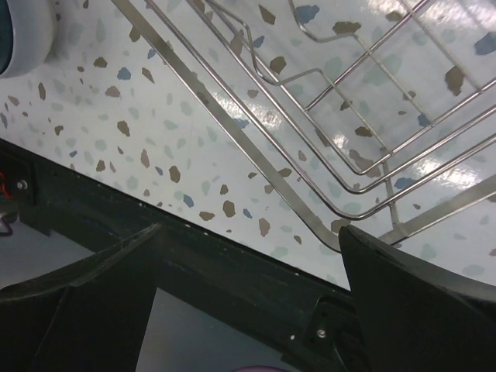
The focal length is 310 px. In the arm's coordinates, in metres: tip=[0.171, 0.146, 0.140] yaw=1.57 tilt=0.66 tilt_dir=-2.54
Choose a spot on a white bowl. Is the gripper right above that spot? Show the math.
White bowl: at (32, 15)
Going straight down, the gripper lands at: (313, 163)
Gap right in the picture ≈ -0.250 m
Gap up in the picture ≈ 0.123 m
Picture right, in the arm's axes = (cos(yaw), sin(yaw)) = (cos(1.57), sin(1.57)) = (0.001, 1.000)
Picture up, in the arm's axes = (-sin(yaw), cos(yaw)) = (-1.000, 0.001)
Move = gap right * picture right + gap up * picture up = -0.250 * (0.001, 1.000) + 0.123 * (-1.000, 0.001) = (-0.123, -0.250) m
Goal = tip + move = (0.171, 0.146) + (-0.123, -0.250) = (0.048, -0.104) m
Length of the move = sqrt((-0.123)^2 + (-0.250)^2) = 0.279 m
Lined up (within 0.02 m)? 0.279 >= 0.02, so no
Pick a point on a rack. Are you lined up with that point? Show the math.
Rack: at (395, 158)
Going straight down, the gripper lands at: (313, 163)
Gap right in the picture ≈ 0.064 m
Gap up in the picture ≈ 0.011 m
Picture right, in the arm's axes = (cos(yaw), sin(yaw)) = (cos(1.57), sin(1.57)) = (0.001, 1.000)
Picture up, in the arm's axes = (-sin(yaw), cos(yaw)) = (-1.000, 0.001)
Move = gap right * picture right + gap up * picture up = 0.064 * (0.001, 1.000) + 0.011 * (-1.000, 0.001) = (-0.011, 0.064) m
Goal = tip + move = (0.171, 0.146) + (-0.011, 0.064) = (0.160, 0.210) m
Length of the move = sqrt((-0.011)^2 + 0.064^2) = 0.065 m
Lined up (within 0.02 m)? 0.065 >= 0.02, so no
